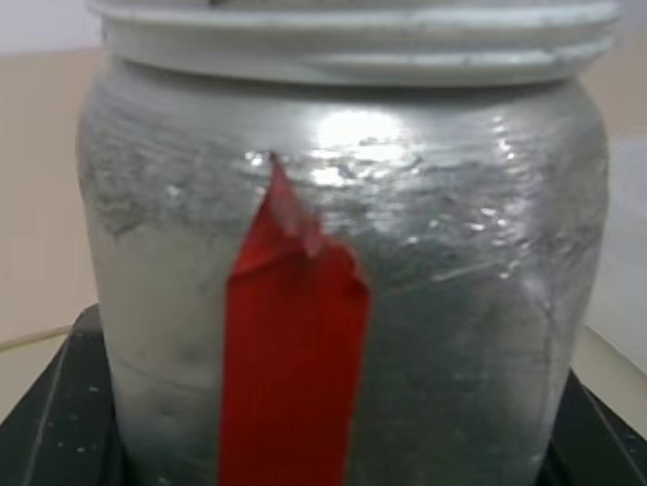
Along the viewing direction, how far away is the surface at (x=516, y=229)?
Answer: 58 millimetres.
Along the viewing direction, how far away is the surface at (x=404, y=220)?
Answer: 56 millimetres.
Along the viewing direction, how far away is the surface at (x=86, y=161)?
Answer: 61 millimetres.
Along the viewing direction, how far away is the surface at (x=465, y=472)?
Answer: 60 millimetres.
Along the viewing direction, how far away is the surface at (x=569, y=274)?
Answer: 62 millimetres.
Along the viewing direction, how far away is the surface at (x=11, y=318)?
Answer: 199 millimetres.
